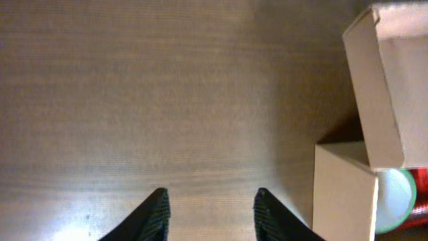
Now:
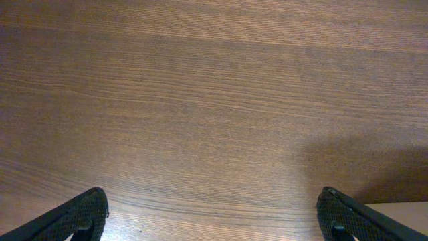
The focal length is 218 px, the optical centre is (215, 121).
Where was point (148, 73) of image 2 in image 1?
[55, 22]
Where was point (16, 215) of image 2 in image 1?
out of view
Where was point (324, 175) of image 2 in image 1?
[285, 127]
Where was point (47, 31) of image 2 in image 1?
out of view
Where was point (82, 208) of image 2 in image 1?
on the gripper
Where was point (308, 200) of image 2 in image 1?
[270, 156]
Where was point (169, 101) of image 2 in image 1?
[92, 58]
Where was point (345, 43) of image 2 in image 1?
out of view
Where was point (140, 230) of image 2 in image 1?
[87, 215]
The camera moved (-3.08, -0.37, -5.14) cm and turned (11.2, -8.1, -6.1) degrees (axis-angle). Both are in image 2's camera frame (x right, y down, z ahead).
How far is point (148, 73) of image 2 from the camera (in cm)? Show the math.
Same point in image 1: (55, 22)
Lens distortion: small
With the camera's turn undone = (55, 22) rotated by (-11.2, 8.1, 6.1) degrees = (114, 63)
Disparity in x = 114 - 148 = -34 px
Pixels from centre = 114 - 215 = -101 px
Depth = (focal length * move right - pixels from centre * move ahead) / disparity = (218 * (-3.08) - (-101) * (-5.14)) / (-34) = (-671.44 - 519.14) / (-34) = -1190.58 / (-34) = 35.0 cm
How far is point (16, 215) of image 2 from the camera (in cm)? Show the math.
Same point in image 1: out of view, so can't triangulate
Depth by eye: about 35.5 cm
